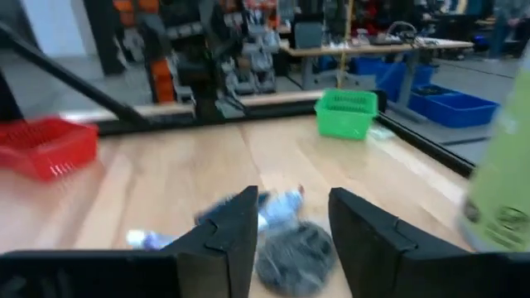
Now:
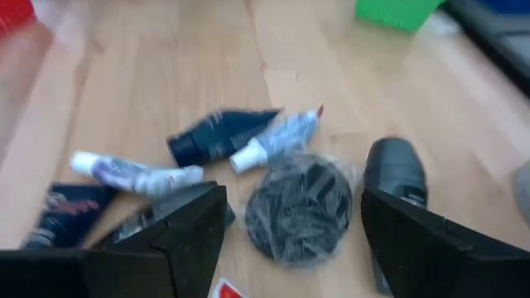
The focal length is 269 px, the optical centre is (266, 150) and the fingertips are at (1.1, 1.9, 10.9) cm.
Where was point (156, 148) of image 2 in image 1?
[185, 227]
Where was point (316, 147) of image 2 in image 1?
[303, 215]
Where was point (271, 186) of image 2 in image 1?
[273, 240]
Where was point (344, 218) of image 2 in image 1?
[329, 257]
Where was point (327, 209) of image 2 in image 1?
[314, 248]
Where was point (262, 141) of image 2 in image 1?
[262, 212]
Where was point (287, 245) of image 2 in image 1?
[288, 274]
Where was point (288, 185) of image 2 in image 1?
[285, 236]
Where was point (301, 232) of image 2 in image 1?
[297, 264]
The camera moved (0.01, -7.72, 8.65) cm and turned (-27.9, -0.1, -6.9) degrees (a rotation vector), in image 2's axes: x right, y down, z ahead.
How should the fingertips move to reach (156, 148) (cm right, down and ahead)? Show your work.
In image 1: (185, 227)
Lens distortion: small
Without the rotation = (185, 227) rotated by (27.9, 0.1, 6.9) degrees = (186, 83)
Parallax in y = 83 - 148 = -65 px
Pixels from centre = 83 - 150 = -67 px
Depth = (focal length * move down - pixels from centre * move ahead) / parallax = (269 * (-7.72) - (-67) * 8.65) / (-65) = (-2076.68 - (-579.55)) / (-65) = -1497.13 / (-65) = 23.0 cm
Right of the camera = (x - centre x) * depth / focal length = (156 - 266) * 23.0 / 269 = -9.4 cm
Down from the camera = (y - centre y) * depth / focal length = (148 - 150) * 23.0 / 269 = -0.2 cm
Offset = (right, down, depth) - fingertips = (-9.4, -0.2, 23.0) - (1.1, 1.9, 10.9) = (-10.5, -2.1, 12.1) cm
Is that point where the fingertips would close? no
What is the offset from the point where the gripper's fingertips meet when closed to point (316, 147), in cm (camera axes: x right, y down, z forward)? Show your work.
In image 1: (303, 215)
Lens distortion: small
Without the rotation = (303, 215) rotated by (27.9, 0.1, 6.9) degrees = (303, 86)
Parallax in y = 86 - 147 = -61 px
Pixels from centre = 86 - 150 = -64 px
Depth = (focal length * move down - pixels from centre * move ahead) / parallax = (269 * (-7.72) - (-64) * 8.65) / (-61) = (-2076.68 - (-553.6)) / (-61) = -1523.08 / (-61) = 25.0 cm
Right of the camera = (x - centre x) * depth / focal length = (316 - 266) * 25.0 / 269 = 4.6 cm
Down from the camera = (y - centre y) * depth / focal length = (147 - 150) * 25.0 / 269 = -0.3 cm
Offset = (right, down, depth) - fingertips = (4.6, -0.3, 25.0) - (1.1, 1.9, 10.9) = (3.5, -2.2, 14.1) cm
Is that point where the fingertips would close? no
